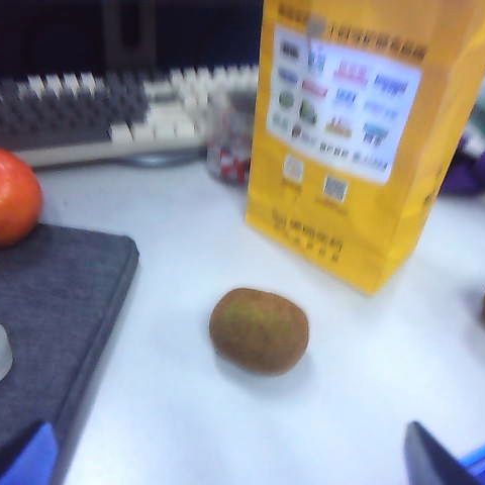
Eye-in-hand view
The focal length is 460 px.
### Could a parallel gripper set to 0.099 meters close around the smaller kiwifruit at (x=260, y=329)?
yes

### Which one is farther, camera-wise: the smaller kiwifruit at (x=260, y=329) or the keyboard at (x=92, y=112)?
the keyboard

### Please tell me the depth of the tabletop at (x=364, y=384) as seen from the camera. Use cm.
approximately 33.2 centimeters

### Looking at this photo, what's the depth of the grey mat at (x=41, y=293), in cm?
approximately 32.6 centimeters

